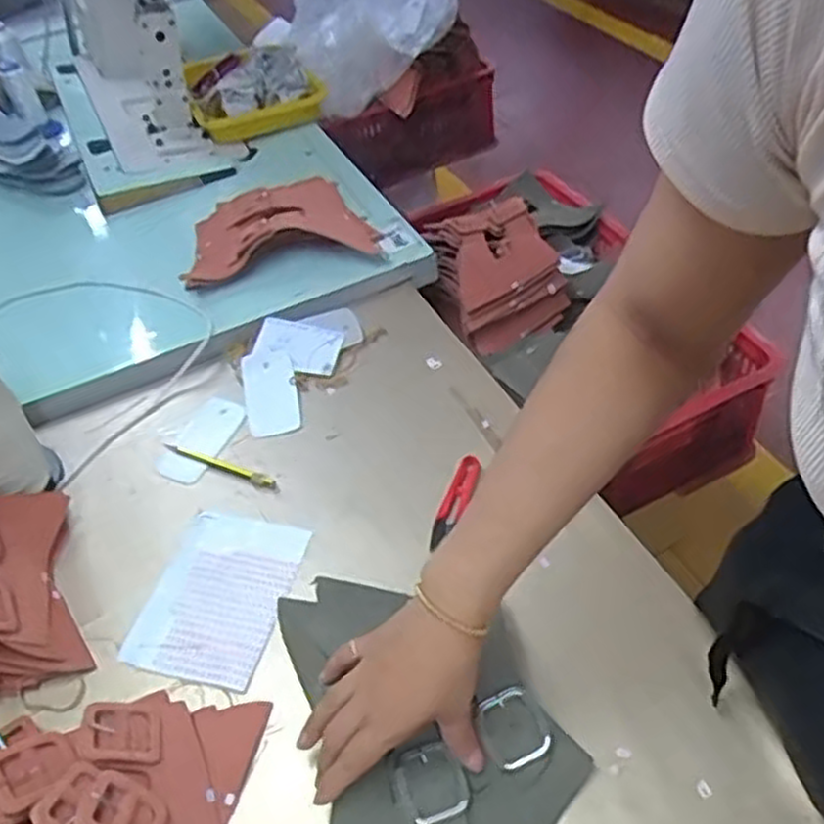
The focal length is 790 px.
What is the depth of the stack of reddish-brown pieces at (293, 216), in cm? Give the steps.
Opposite edges: (182, 275), (380, 239)
True size parallel to the image plane ≈ 24.3 cm
Size in pixels = √((380 - 182)² + (275 - 239)²) = 201 px
Depth = focal length × true size / size in pixels = 790 × 24.3 / 201 = 95.5 cm
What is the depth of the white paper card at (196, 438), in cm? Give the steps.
Opposite edges: (233, 402), (166, 479)
True size parallel to the image plane ≈ 10.1 cm
Size in pixels = √((233 - 166)² + (479 - 402)²) = 102 px
Depth = focal length × true size / size in pixels = 790 × 10.1 / 102 = 78.2 cm
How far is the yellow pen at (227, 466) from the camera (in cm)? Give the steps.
Opposite edges: (168, 450), (277, 486)
True size parallel to the image plane ≈ 10.9 cm
Size in pixels = √((277 - 168)² + (486 - 450)²) = 115 px
Depth = focal length × true size / size in pixels = 790 × 10.9 / 115 = 74.9 cm
